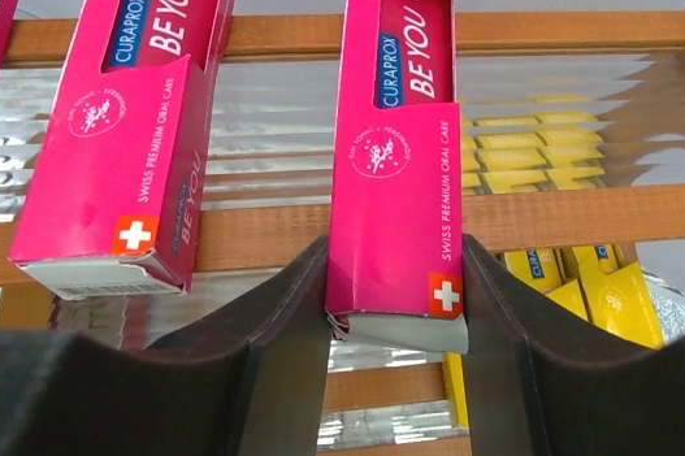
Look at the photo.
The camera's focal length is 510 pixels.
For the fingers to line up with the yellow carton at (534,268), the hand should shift 7 cm right.
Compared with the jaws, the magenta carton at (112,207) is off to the left.
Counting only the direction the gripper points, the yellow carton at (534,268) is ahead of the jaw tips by 6 cm.
